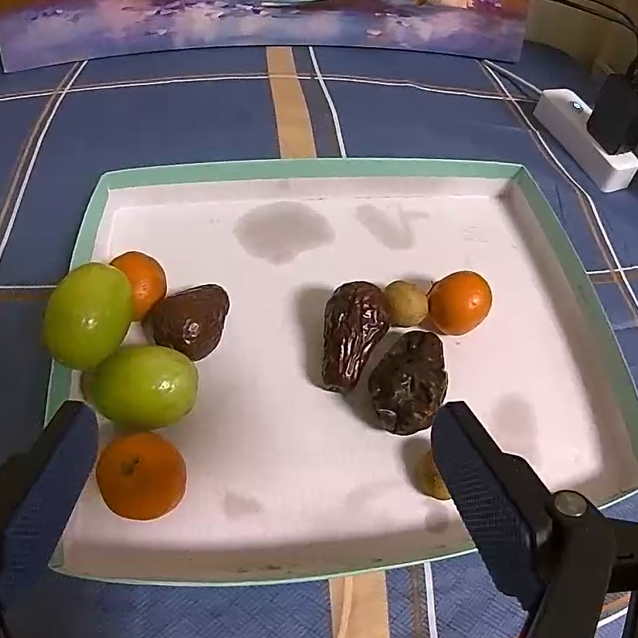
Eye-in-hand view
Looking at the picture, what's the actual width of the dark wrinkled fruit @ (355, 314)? 2.7 cm
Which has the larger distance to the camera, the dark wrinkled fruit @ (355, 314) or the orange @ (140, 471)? the dark wrinkled fruit
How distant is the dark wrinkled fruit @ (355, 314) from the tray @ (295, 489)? 8.6 cm
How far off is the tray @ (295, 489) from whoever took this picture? 19.8 cm
